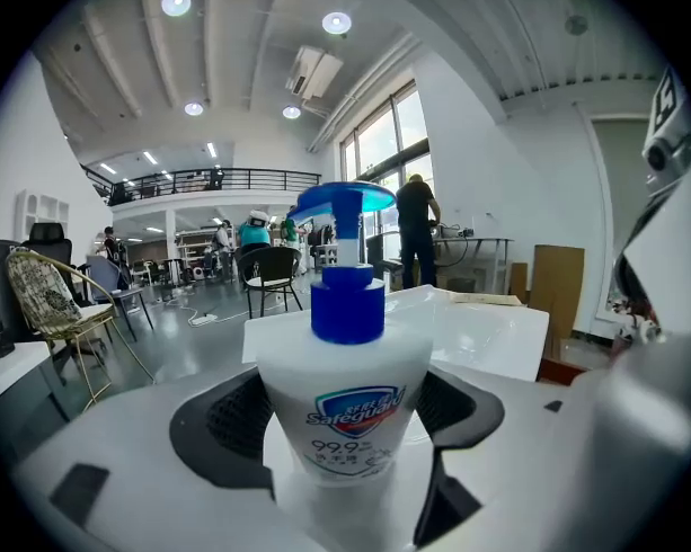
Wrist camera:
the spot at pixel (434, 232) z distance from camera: 195.8cm
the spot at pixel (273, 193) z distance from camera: 498.2cm
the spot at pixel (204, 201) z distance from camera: 403.5cm
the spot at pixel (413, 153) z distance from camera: 275.9cm
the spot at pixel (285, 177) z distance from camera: 512.0cm
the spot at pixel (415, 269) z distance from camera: 224.7cm
